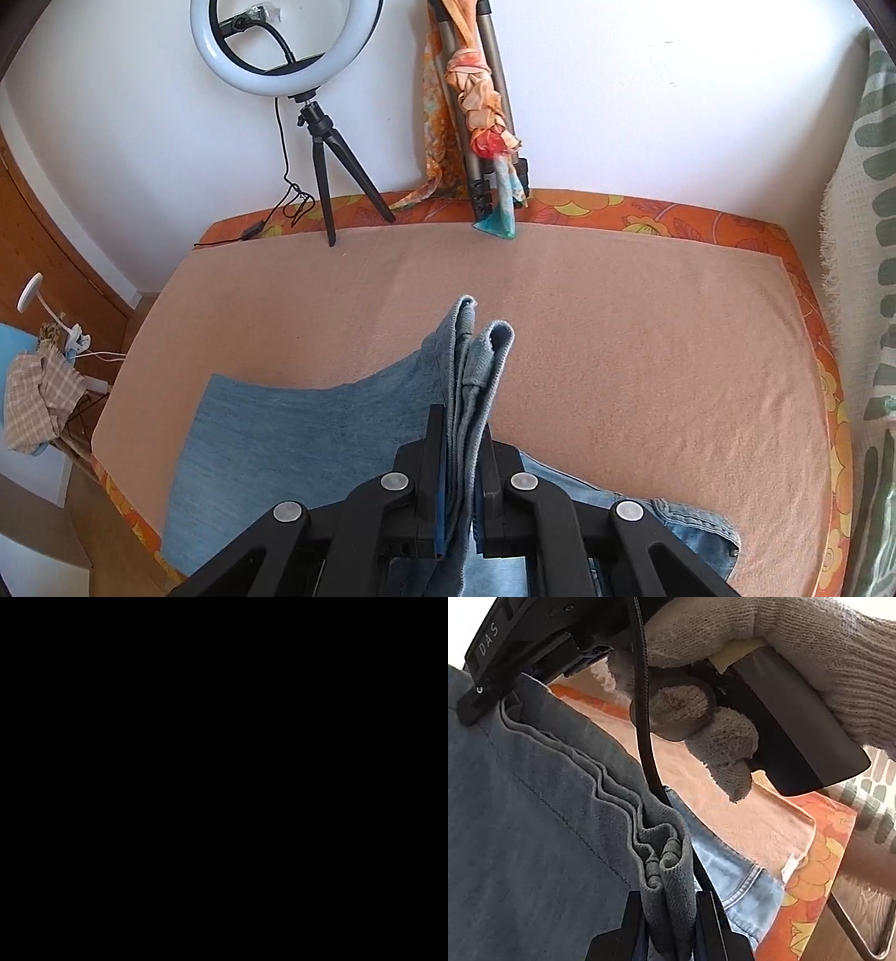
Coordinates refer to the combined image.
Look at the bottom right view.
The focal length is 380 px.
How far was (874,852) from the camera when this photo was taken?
0.502m

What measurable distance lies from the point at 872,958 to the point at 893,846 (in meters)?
0.350

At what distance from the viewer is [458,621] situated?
476mm

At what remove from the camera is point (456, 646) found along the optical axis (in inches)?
19.49

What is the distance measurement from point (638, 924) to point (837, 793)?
50.2cm

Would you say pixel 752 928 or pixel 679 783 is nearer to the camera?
pixel 752 928

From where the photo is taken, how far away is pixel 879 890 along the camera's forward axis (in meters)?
0.526

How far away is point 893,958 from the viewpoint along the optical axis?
2.253ft

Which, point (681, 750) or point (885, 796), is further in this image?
point (885, 796)

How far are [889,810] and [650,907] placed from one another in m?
0.535

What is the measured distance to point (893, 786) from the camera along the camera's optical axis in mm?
708

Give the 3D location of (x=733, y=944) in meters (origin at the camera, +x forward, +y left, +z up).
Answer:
(0.086, -0.015, -0.041)

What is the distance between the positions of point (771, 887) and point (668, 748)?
265mm

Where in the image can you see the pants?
[451,888]

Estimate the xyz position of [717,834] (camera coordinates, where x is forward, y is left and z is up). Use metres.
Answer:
(0.399, -0.048, -0.059)

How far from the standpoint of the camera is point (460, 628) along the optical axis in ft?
1.596

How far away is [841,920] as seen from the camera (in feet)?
2.117
